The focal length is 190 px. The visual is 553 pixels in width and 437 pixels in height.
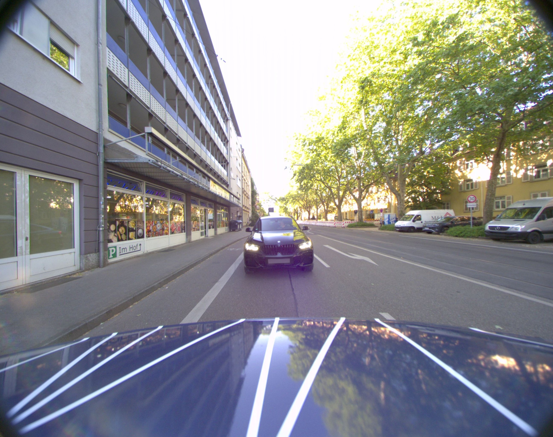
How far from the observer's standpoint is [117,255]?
21.4 feet

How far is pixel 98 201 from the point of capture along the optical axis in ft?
18.1

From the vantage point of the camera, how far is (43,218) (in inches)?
174

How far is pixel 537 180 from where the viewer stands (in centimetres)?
2033

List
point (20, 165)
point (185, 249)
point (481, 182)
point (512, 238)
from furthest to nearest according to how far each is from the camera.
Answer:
point (481, 182) → point (512, 238) → point (185, 249) → point (20, 165)

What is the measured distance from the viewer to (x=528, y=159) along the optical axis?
68.6 feet

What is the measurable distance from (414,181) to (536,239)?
2263 centimetres

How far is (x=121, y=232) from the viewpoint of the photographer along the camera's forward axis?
6.71m

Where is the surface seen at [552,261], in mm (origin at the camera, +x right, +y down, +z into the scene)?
(9543, 1434, 6745)

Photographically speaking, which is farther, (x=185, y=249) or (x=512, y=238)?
(x=512, y=238)

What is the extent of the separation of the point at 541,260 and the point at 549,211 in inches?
292

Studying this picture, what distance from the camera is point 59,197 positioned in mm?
4781

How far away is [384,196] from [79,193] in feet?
169

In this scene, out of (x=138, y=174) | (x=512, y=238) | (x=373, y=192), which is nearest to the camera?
(x=138, y=174)

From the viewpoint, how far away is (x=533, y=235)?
35.3 ft

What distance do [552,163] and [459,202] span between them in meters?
9.93

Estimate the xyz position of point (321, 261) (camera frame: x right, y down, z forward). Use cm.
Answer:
(170, 159, 756)

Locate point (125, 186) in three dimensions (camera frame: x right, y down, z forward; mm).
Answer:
(-6401, -1443, 8161)

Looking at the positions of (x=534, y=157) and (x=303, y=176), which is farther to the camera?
(x=303, y=176)

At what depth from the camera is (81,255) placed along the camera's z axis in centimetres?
513

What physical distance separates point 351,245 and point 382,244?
81.4 inches

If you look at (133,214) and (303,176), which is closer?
(133,214)

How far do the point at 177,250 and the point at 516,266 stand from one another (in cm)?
1321
